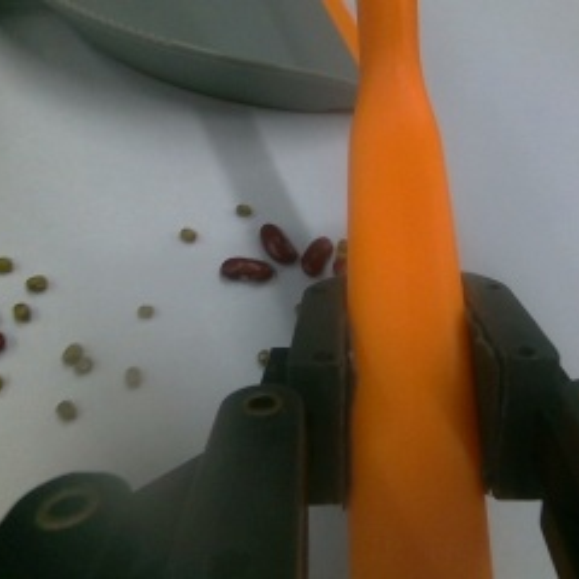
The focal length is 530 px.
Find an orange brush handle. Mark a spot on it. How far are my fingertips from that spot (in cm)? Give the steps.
Where the fingertips would meet: at (397, 319), depth ≈ 11.2 cm
Orange brush handle: at (418, 524), depth ≈ 7.4 cm
Forward = object depth - fingertip depth = 7.4 - 11.2 = -3.8 cm
Right of the fingertips ≈ 0.0 cm
Down from the fingertips ≈ 2.7 cm
Distance = √(forward² + right² + down²) = √((-3.8)² + 0.0² + 2.7²) = 4.7 cm
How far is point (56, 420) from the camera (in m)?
0.13
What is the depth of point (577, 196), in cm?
22.6
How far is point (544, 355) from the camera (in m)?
0.07
